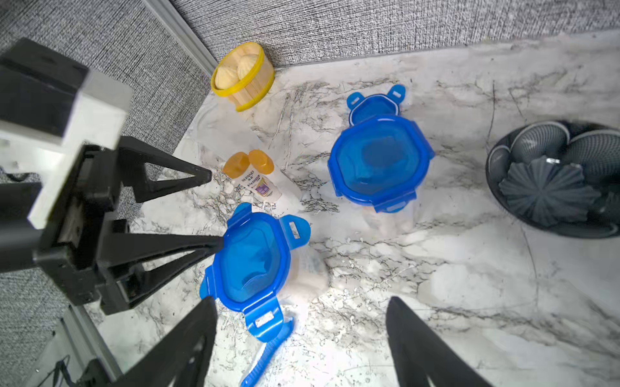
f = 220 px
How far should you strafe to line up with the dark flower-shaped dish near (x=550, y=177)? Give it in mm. 273 mm to the right, more or less.
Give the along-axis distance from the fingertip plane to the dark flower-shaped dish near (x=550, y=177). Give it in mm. Around 158 mm forward.
